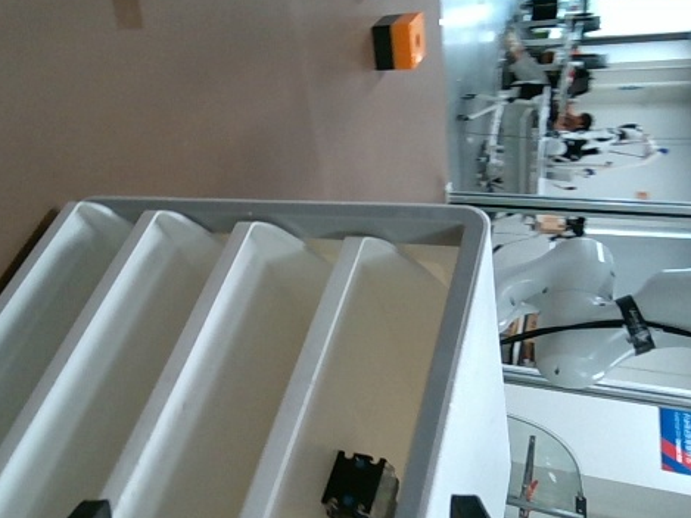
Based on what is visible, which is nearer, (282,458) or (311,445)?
(282,458)

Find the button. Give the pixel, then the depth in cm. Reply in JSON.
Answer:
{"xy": [360, 495], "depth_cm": 30.0}

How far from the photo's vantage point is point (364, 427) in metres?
0.337

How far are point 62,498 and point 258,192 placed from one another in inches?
16.22

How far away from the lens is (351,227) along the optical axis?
0.322 meters

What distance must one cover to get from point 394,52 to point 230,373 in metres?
0.762

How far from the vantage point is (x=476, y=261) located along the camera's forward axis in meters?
0.277

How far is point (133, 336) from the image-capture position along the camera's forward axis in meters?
0.337

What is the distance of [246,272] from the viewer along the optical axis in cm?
32.7

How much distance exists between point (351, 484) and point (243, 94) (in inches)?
17.09

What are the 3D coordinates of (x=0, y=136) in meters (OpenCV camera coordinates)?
(-0.213, -0.076, 0.346)

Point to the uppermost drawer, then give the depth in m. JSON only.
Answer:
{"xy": [330, 421], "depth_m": 0.294}

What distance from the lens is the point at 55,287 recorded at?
36.1 centimetres

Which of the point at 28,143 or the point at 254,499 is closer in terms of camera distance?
the point at 254,499

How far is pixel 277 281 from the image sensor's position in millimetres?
348

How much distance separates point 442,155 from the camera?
1.510m

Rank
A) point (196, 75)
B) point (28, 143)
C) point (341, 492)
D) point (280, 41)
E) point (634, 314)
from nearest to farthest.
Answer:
1. point (341, 492)
2. point (28, 143)
3. point (196, 75)
4. point (280, 41)
5. point (634, 314)

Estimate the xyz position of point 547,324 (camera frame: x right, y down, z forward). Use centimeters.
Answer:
(34.3, 11.3, 98.2)

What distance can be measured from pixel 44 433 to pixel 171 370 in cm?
7.9
